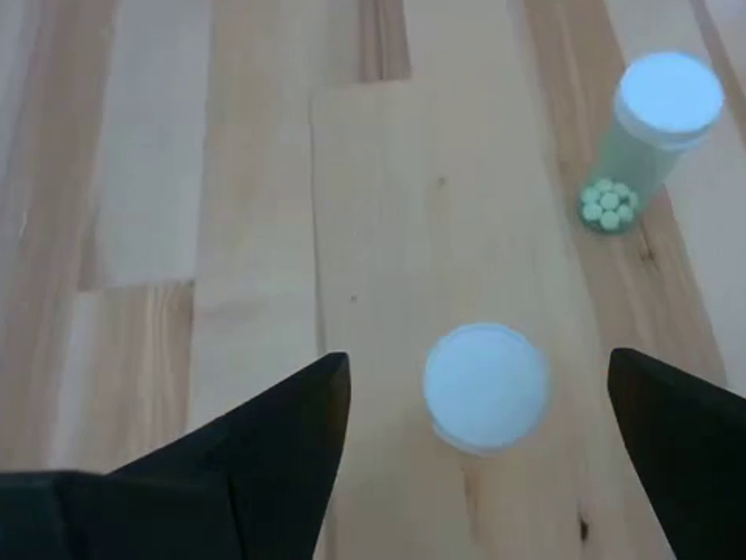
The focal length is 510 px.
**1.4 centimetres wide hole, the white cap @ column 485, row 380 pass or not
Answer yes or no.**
No.

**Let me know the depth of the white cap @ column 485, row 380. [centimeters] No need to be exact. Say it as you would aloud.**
Eleven centimetres.

